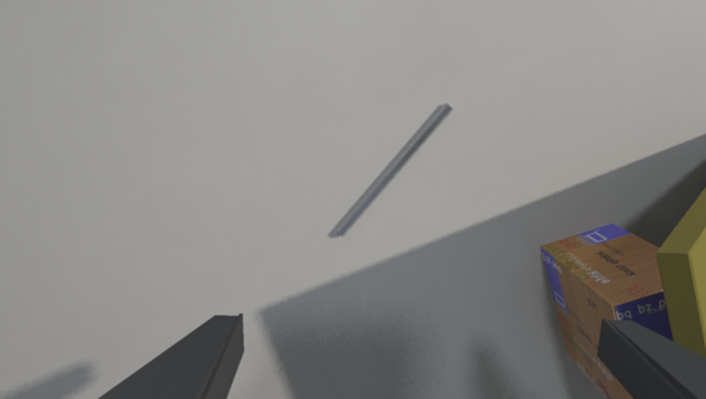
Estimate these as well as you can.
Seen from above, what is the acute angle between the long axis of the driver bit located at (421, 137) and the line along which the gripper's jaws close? 51 degrees
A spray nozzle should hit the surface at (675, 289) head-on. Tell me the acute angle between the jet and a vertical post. 48 degrees
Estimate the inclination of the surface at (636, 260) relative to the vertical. 0 degrees
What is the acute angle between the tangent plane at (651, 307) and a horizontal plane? 0 degrees
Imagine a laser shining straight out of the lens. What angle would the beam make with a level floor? 77 degrees
